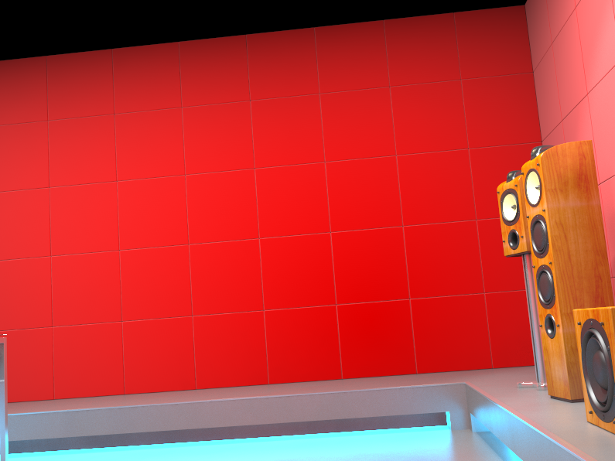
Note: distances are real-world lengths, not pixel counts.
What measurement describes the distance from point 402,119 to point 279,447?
2.40 m

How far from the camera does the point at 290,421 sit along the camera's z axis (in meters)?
3.82

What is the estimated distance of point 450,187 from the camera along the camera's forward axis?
15.4 feet

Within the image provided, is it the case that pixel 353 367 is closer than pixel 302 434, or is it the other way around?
pixel 302 434

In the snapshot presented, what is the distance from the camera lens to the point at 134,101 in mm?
5001

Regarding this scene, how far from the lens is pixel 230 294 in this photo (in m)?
4.75

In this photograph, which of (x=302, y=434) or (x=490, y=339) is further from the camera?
(x=490, y=339)

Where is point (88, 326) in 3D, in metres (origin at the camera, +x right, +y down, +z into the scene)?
(-1.53, 0.67, 4.81)

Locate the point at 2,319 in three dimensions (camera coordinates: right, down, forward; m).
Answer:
(-2.15, 0.63, 4.88)

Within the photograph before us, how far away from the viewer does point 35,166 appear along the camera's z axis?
197 inches

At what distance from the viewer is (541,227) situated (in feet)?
9.21

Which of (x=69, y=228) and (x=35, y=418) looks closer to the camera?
(x=35, y=418)

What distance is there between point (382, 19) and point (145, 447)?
328 cm

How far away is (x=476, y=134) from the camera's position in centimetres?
474

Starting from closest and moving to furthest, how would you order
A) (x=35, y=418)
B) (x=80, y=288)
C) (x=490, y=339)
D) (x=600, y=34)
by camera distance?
(x=600, y=34) → (x=35, y=418) → (x=490, y=339) → (x=80, y=288)

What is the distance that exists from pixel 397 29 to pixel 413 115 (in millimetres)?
650

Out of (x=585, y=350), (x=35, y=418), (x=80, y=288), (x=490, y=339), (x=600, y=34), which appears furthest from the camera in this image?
(x=80, y=288)

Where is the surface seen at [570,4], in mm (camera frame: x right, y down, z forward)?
(1487, -1279, 3858)

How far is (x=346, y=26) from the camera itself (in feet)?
16.2

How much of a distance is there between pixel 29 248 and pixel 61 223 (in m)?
0.29

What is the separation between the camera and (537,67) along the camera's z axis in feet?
15.3

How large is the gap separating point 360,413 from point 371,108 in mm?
2148

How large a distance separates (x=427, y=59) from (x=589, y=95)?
1432 mm
